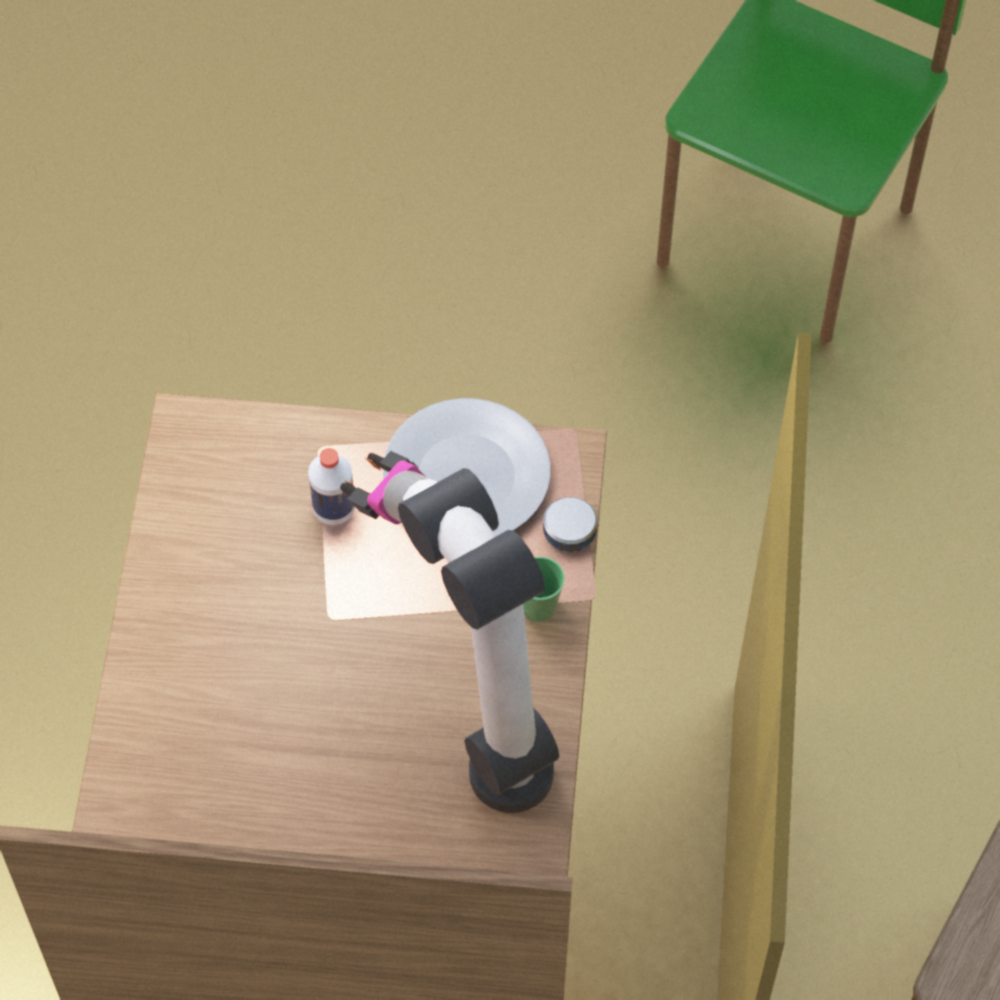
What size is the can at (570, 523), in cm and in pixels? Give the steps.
Real size ≈ 8.9 cm
Edge pixels: (570, 497), (570, 551)
Size in pixels = 551 - 497 = 54 px
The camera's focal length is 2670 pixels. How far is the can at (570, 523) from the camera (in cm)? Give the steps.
Distance = focal length × real size / size in pixels = 2670 × 8.9 / 54 = 440.1 cm
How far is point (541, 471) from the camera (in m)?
4.240
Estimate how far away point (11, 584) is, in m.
5.174
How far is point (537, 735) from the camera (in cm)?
387.8
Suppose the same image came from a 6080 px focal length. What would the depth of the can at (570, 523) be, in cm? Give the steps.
Distance = focal length × real size / size in pixels = 6080 × 8.9 / 54 = 1002.1 cm
